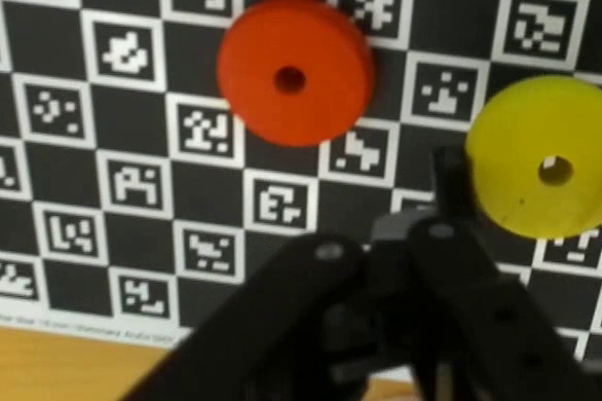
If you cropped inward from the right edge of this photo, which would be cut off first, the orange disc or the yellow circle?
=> The yellow circle.
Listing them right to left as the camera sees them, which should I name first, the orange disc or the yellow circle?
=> The yellow circle.
